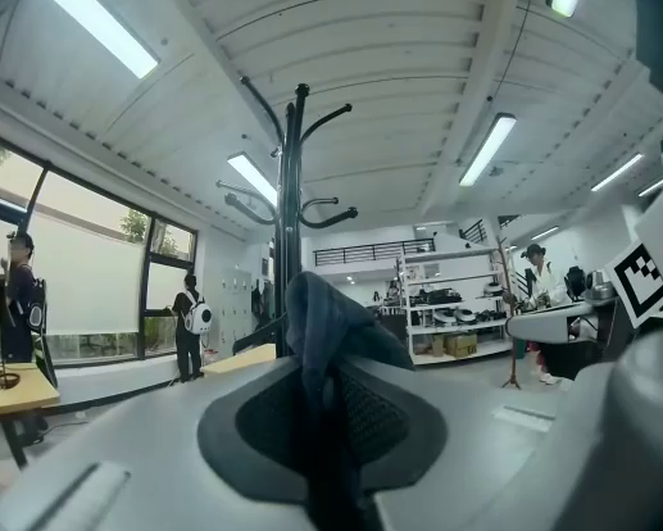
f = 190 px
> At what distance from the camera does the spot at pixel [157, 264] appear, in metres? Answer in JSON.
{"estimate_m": 2.337}
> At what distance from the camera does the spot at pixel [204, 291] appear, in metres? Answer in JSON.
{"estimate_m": 2.921}
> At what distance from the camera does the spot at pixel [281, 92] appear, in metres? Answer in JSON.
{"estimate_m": 1.272}
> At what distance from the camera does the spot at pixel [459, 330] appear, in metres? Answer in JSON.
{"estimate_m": 2.667}
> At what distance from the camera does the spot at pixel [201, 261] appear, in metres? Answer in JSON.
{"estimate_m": 3.097}
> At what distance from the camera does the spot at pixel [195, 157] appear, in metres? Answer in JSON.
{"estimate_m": 1.813}
